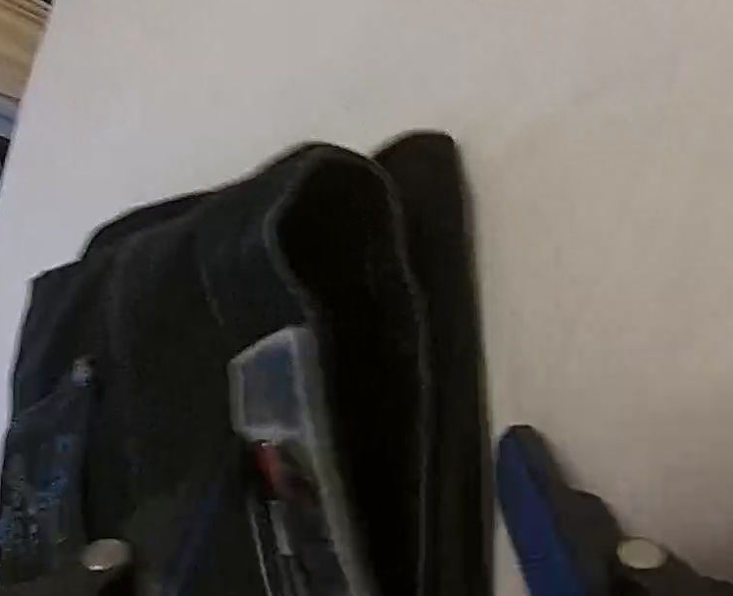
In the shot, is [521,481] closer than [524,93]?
Yes

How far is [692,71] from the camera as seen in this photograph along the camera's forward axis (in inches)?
4.42

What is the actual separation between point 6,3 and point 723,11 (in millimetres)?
1826

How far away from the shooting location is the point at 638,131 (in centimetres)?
11.8

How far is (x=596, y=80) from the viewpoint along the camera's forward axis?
0.423ft

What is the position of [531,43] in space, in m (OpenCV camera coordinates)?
(0.044, -0.068, 0.145)

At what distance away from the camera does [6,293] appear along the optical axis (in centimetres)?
47.1

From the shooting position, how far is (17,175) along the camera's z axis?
0.556 metres

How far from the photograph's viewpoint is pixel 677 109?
11.3cm

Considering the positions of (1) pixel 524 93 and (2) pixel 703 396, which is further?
(1) pixel 524 93

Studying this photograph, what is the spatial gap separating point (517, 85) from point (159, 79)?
0.269 meters

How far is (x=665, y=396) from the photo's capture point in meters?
0.101

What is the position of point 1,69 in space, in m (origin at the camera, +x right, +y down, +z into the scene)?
(-1.002, -0.620, 1.325)

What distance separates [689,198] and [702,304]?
2.3 cm

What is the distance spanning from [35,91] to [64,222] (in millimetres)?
332

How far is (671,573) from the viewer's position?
0.069m
